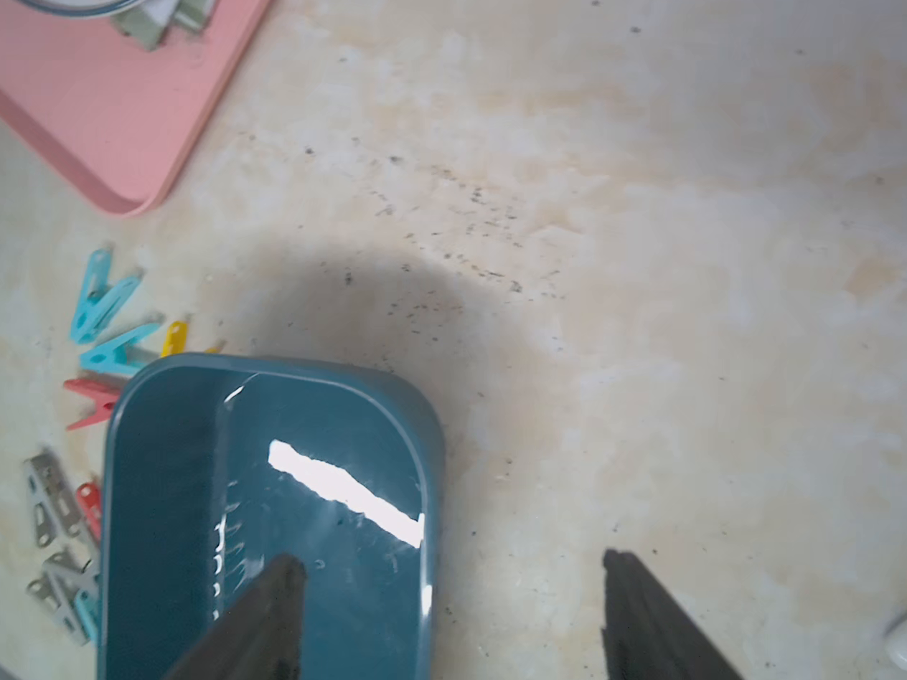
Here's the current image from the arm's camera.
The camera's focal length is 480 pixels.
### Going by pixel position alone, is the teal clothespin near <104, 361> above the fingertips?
Yes.

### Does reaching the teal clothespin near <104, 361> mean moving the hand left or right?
Left.

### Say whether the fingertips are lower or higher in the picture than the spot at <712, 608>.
Higher.

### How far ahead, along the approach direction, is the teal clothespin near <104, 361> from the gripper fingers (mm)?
187 millimeters.

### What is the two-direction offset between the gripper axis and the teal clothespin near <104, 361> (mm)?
Left 226 millimeters, down 92 millimeters.

